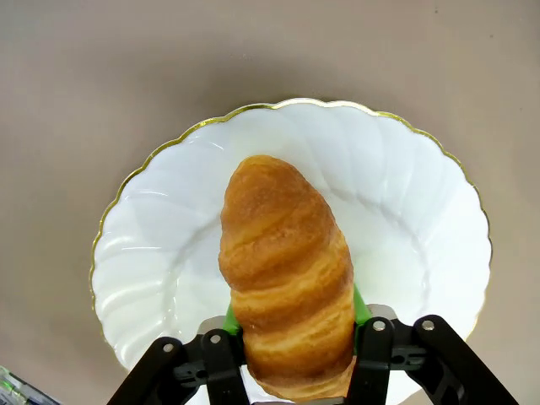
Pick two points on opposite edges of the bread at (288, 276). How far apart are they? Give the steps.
Real span ≈ 4.7 cm
Opposite edges: (227, 284), (352, 269)
Span in pixels = √((352 − 227)² + (284 − 269)²) = 126 px
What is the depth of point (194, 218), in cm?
12.9
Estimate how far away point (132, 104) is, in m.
0.122
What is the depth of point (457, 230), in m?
0.135
